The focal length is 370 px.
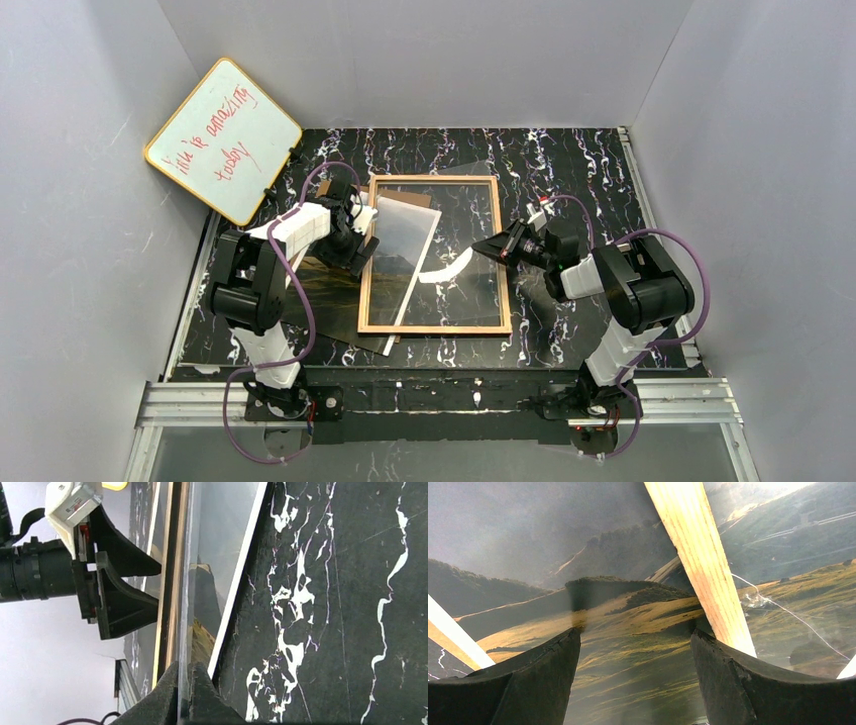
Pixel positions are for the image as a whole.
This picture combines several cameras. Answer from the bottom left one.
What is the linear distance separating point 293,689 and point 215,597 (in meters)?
0.122

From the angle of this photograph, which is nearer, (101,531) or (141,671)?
(101,531)

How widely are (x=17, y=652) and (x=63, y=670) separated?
0.105 meters

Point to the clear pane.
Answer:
(188, 587)

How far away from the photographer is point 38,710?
827 millimetres

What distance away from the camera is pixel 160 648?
400 mm

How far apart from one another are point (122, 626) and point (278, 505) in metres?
0.226

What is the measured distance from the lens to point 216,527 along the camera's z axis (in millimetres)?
315

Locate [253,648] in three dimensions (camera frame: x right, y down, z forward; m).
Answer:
(0.028, 0.032, 0.259)

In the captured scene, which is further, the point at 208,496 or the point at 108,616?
the point at 108,616

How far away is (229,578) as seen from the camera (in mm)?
289

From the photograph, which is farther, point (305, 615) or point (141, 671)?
point (141, 671)

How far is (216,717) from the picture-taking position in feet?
0.278

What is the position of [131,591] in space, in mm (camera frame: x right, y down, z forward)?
(-84, -12, 375)

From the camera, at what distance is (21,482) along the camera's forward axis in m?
0.714

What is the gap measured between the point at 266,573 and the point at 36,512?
0.243m

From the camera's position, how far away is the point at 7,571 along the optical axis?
356mm

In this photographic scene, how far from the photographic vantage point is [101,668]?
858 mm
